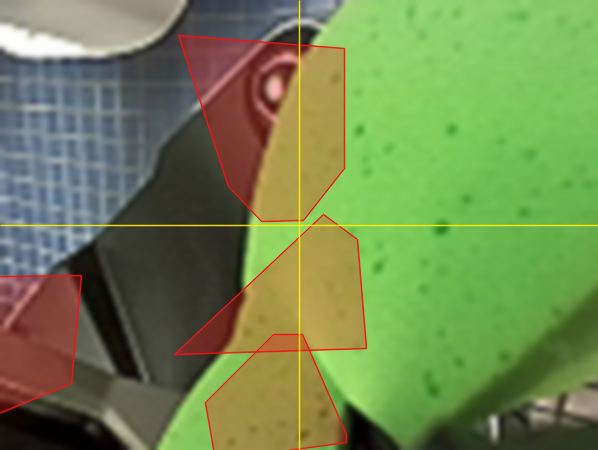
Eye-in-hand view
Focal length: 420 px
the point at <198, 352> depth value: 445 millimetres
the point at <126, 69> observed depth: 743 millimetres
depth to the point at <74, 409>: 299 millimetres
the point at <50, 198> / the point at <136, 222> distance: 535 millimetres
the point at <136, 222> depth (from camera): 500 millimetres
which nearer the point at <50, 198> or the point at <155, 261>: the point at <155, 261>
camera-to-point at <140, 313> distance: 499 millimetres
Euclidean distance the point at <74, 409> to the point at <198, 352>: 155 millimetres
